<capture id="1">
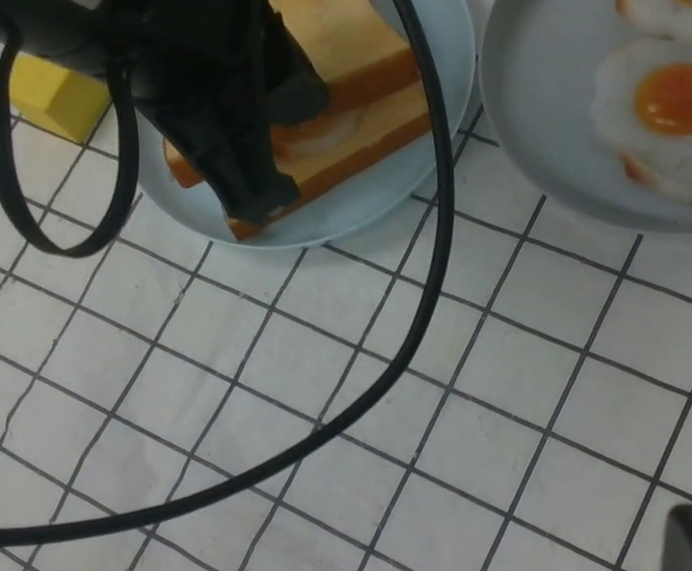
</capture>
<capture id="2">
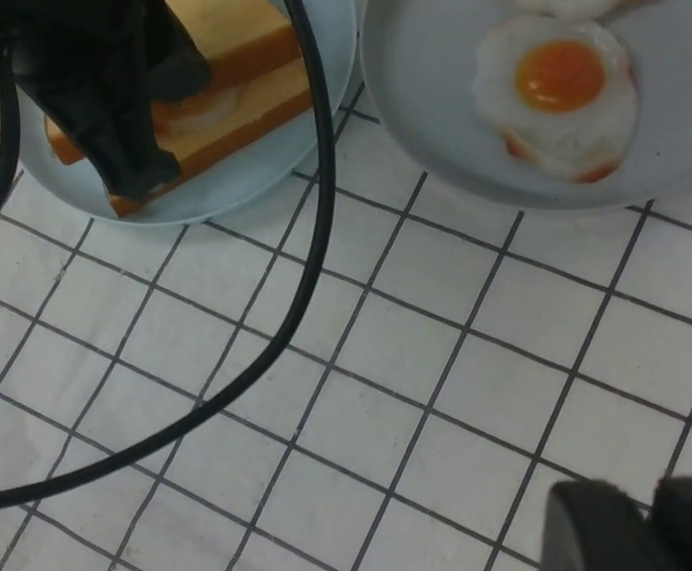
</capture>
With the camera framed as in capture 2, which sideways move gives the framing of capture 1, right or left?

left

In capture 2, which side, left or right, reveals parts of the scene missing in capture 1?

right

